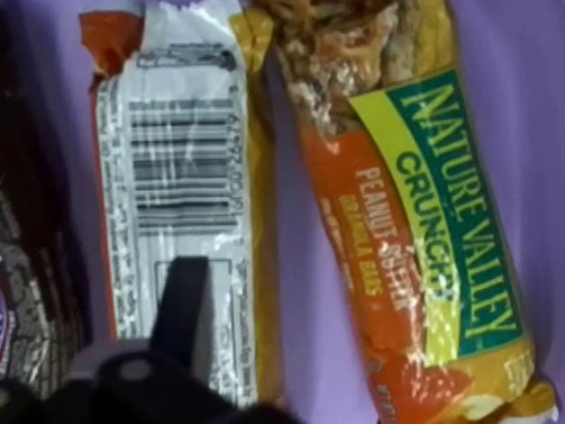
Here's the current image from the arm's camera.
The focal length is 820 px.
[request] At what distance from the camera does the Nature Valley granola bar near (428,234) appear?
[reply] About 18.7 cm.
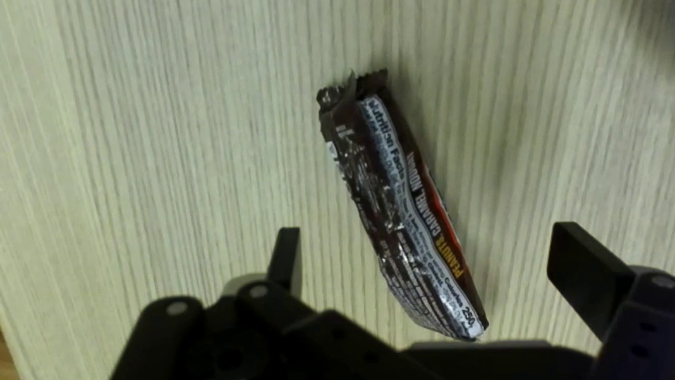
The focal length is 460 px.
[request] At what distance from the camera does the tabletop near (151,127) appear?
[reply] About 22.0 cm.
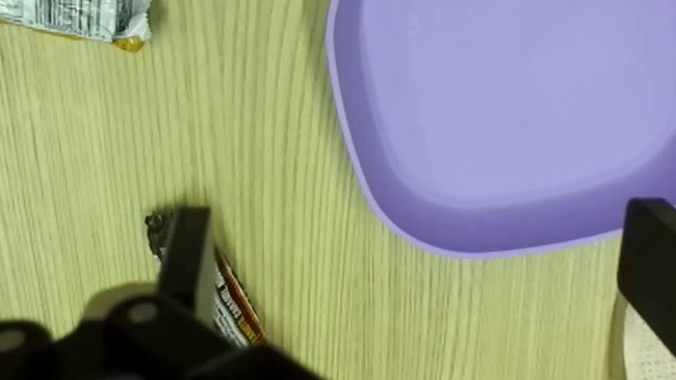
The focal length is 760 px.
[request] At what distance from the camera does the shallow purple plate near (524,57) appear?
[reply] About 38.6 cm.
